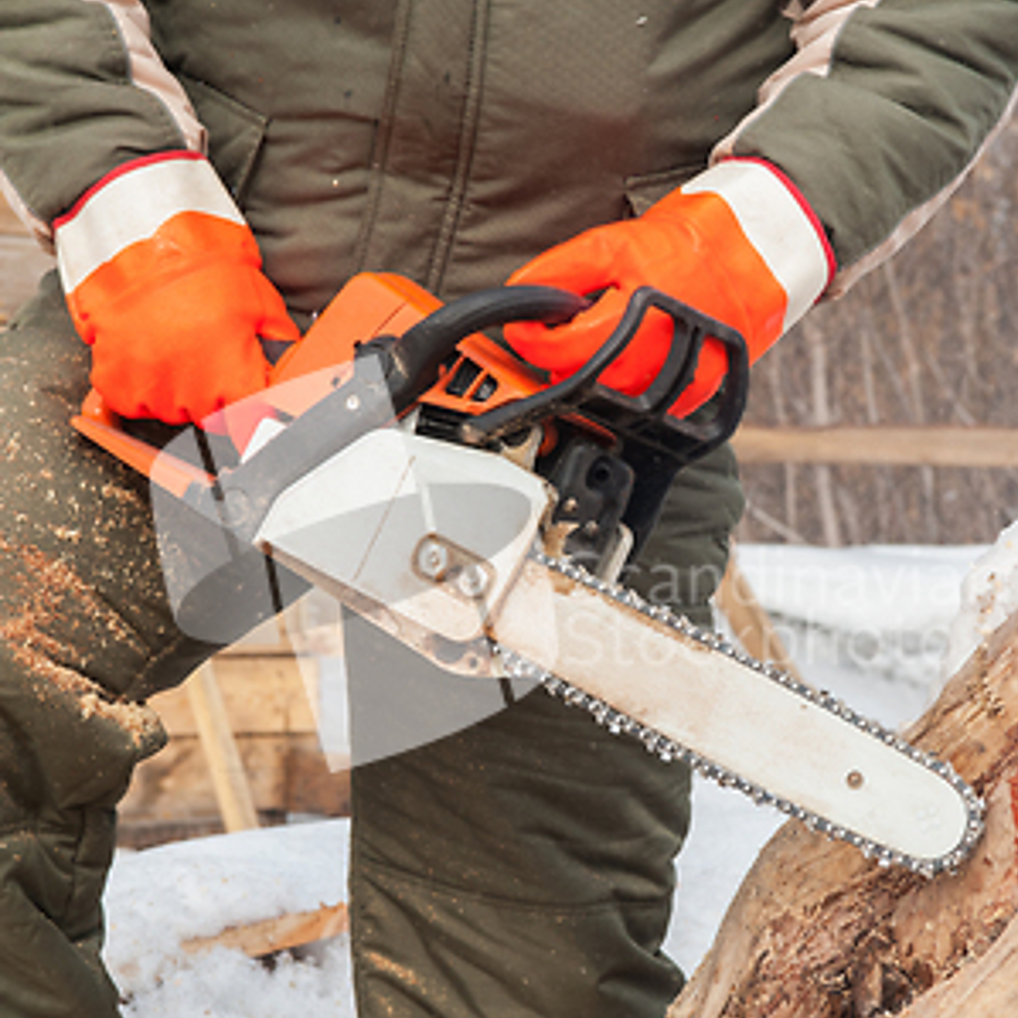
The saw chain at (723, 771) sits 1.49m from the camera.
As the crow flies, the saw chain at (723, 771) to the chainsaw guide bar at (832, 730) is 0.09m.
The image puts the chainsaw guide bar at (832, 730) at a depth of 1.46m.
Judging by eye, the chainsaw at (519, 539) is 1.44m from the camera.
